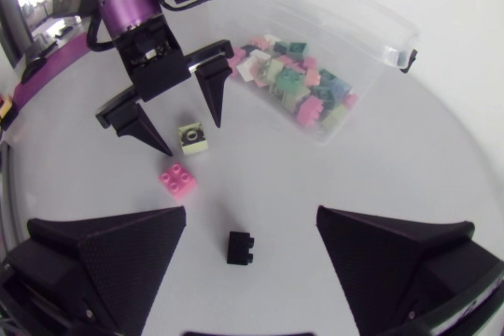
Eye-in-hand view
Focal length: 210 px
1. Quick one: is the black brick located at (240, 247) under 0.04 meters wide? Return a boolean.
True
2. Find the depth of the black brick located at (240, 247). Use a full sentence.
The black brick located at (240, 247) appears at a camera distance of 0.182 meters.
